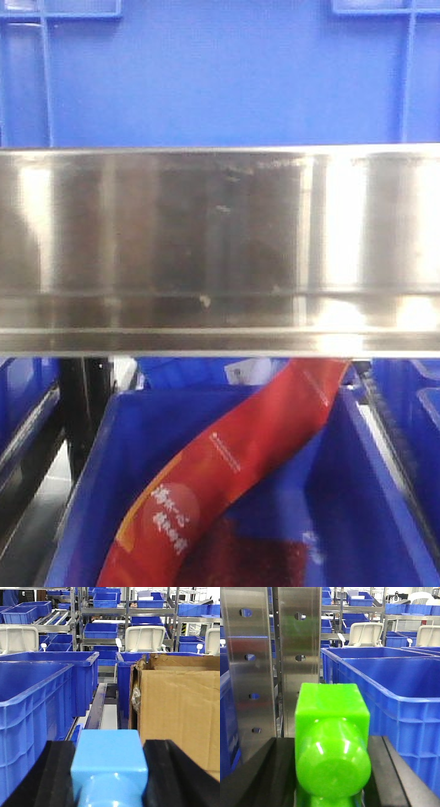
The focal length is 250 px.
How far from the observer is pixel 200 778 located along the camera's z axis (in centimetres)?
8.0

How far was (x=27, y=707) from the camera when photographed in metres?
0.333

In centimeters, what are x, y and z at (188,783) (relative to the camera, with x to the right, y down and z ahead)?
(2.5, 2.7, 7.9)

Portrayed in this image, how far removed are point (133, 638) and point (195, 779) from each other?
226.4cm

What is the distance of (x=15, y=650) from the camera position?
216.5 centimetres

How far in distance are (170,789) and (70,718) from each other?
0.597 meters

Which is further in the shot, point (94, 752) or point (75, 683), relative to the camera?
point (75, 683)

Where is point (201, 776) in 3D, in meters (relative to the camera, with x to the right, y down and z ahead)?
(0.030, 0.026, 0.081)

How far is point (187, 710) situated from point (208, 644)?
1932 millimetres

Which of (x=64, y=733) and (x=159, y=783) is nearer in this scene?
(x=159, y=783)

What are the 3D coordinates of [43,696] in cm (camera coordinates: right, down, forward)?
(-10.7, -0.1, 40.0)

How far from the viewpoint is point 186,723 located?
14.91 inches

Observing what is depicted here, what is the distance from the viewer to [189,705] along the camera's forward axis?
373 millimetres

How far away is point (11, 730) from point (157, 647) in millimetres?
2136

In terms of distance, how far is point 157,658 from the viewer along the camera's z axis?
65.0 cm

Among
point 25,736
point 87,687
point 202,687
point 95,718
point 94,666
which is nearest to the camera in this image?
point 25,736

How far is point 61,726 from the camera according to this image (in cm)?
56.2

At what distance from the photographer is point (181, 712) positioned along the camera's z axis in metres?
0.376

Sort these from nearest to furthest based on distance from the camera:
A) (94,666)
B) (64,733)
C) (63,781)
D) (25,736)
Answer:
(63,781) < (25,736) < (64,733) < (94,666)

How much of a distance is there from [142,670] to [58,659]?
0.786 meters

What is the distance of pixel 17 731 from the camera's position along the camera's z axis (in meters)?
0.313

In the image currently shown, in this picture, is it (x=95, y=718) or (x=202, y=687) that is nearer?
(x=202, y=687)

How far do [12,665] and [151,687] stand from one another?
0.439 m
